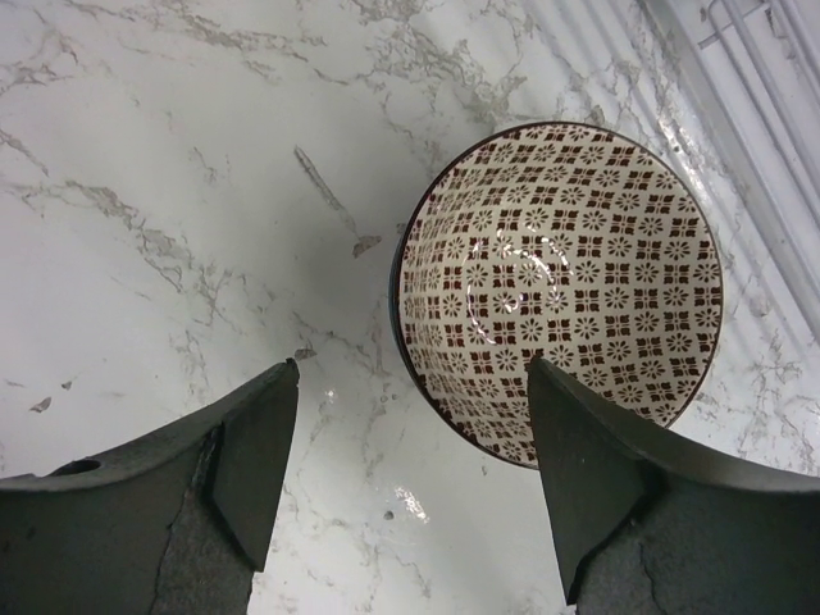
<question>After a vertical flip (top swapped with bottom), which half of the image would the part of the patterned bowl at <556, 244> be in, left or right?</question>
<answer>right</answer>
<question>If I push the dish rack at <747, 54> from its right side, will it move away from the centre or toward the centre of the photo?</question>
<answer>toward the centre</answer>
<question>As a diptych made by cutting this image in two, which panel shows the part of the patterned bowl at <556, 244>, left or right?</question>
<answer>right</answer>
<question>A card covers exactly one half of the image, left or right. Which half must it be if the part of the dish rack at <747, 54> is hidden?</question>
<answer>right</answer>
